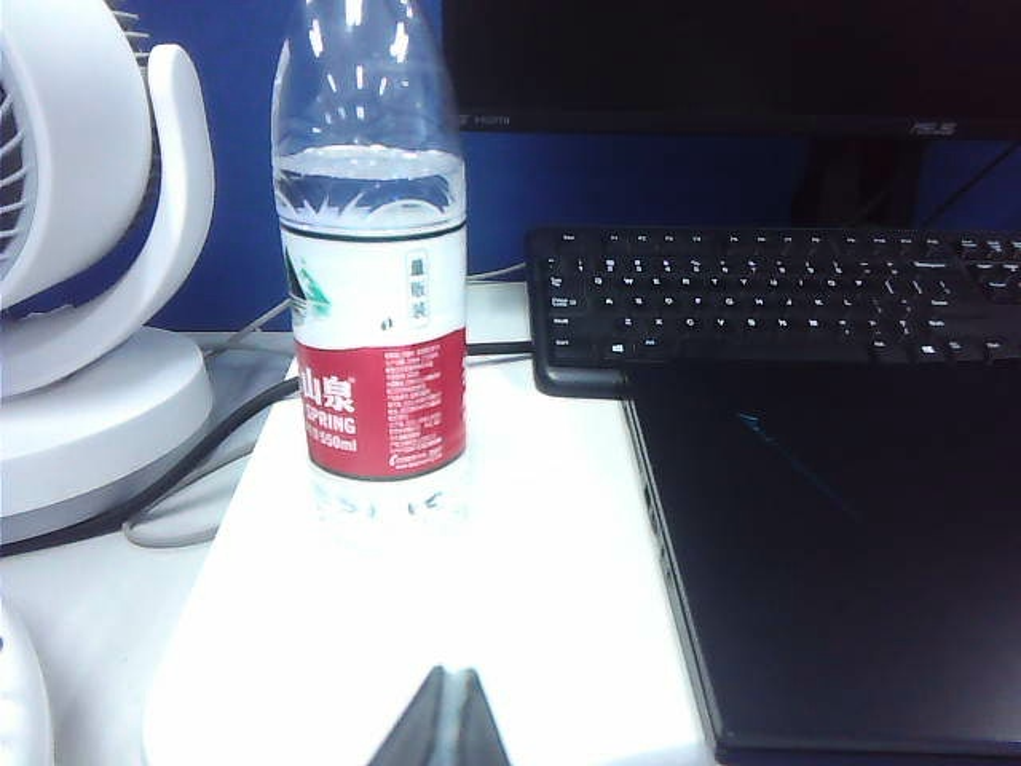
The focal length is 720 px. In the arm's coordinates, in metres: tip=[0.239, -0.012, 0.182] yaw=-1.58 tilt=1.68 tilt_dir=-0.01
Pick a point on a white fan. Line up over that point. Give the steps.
White fan: pixel (93, 152)
Where the gripper would land: below the picture
Offset right in the picture ≈ -0.191 m
Offset up in the picture ≈ 0.276 m
Picture right, in the arm's axes = (cos(yaw), sin(yaw)) = (cos(-1.58), sin(-1.58)) = (-0.009, -1.000)
Picture up, in the arm's axes = (-sin(yaw), cos(yaw)) = (1.000, -0.009)
Move = offset right × picture right + offset up × picture up = -0.191 × (-0.009, -1.000) + 0.276 × (1.000, -0.009) = (0.278, 0.189) m
Target = tip + move = (0.239, -0.012) + (0.278, 0.189) = (0.517, 0.177) m
Distance to move = √(0.278² + 0.189²) = 0.336 m
Lined up to begin with (within 0.02 m)? 0.336 ≥ 0.02, so no
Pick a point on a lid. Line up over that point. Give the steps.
Lid: pixel (846, 544)
Where the gripper would land: below the picture
Offset right in the picture ≈ 0.122 m
Offset up in the picture ≈ 0.143 m
Picture right, in the arm's axes = (cos(yaw), sin(yaw)) = (cos(-1.58), sin(-1.58)) = (-0.009, -1.000)
Picture up, in the arm's axes = (-sin(yaw), cos(yaw)) = (1.000, -0.009)
Move = offset right × picture right + offset up × picture up = 0.122 × (-0.009, -1.000) + 0.143 × (1.000, -0.009) = (0.142, -0.123) m
Target = tip + move = (0.239, -0.012) + (0.142, -0.123) = (0.381, -0.135) m
Distance to move = √(0.142² + (-0.123)²) = 0.188 m
Lined up to begin with (within 0.02 m)? 0.188 ≥ 0.02, so no
